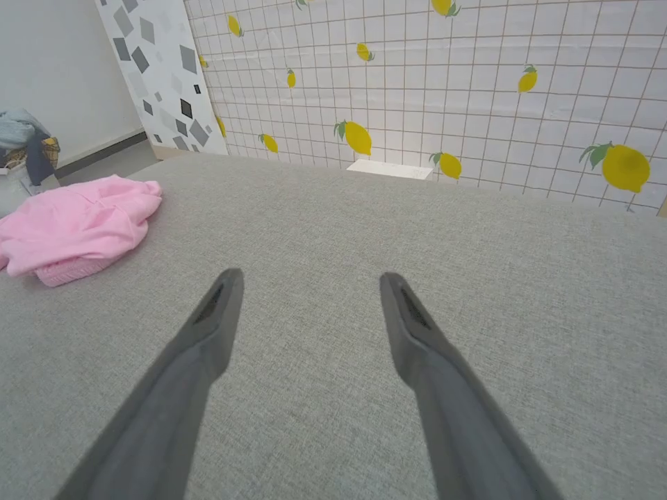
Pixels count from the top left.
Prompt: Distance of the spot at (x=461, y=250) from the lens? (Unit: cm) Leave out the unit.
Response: 28.2

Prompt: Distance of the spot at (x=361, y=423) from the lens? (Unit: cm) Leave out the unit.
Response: 17.9

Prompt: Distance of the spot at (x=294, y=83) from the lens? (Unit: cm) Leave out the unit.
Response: 95.6

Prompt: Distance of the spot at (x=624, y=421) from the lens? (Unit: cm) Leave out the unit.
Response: 17.0

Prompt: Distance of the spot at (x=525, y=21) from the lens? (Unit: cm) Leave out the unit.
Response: 64.0

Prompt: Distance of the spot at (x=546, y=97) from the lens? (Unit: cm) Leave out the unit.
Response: 69.2

